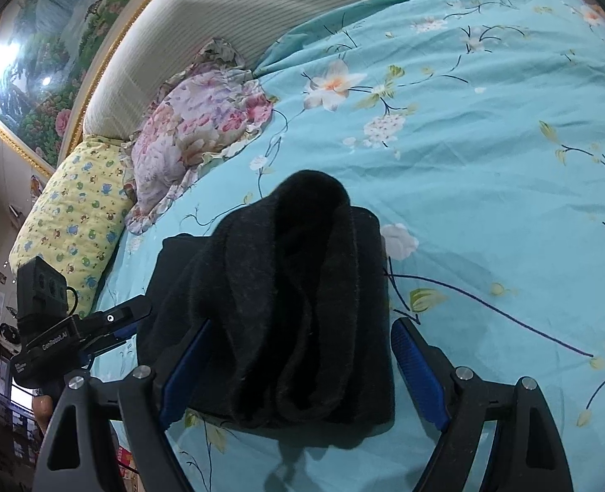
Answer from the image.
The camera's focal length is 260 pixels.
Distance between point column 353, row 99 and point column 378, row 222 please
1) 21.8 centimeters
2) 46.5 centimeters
1

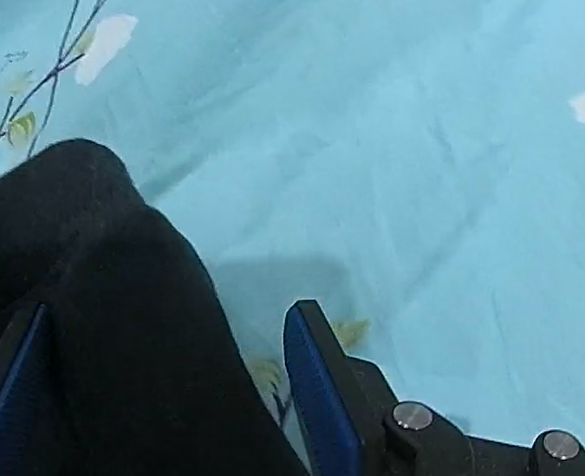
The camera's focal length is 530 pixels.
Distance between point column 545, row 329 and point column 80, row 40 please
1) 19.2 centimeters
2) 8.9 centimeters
1

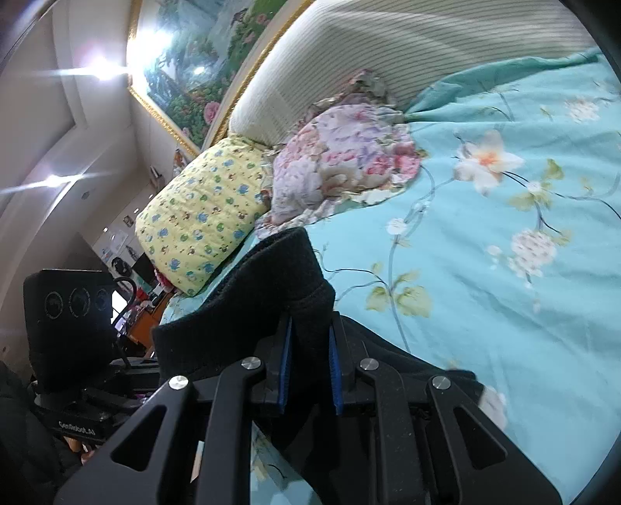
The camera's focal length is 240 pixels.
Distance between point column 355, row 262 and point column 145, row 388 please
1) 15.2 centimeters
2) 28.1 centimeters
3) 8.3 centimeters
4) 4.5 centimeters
2

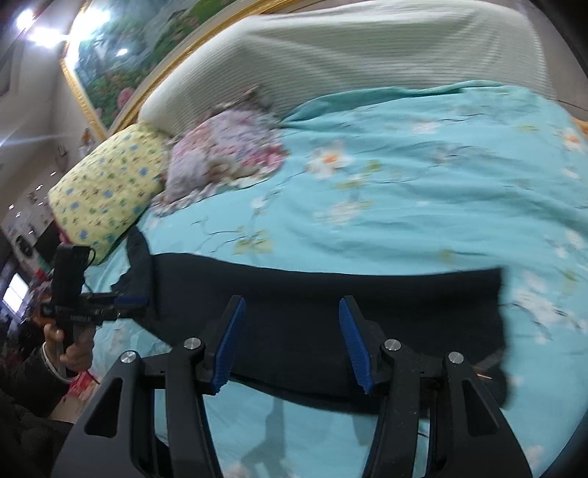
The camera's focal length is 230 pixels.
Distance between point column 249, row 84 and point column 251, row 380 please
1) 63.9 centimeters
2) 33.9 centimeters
1

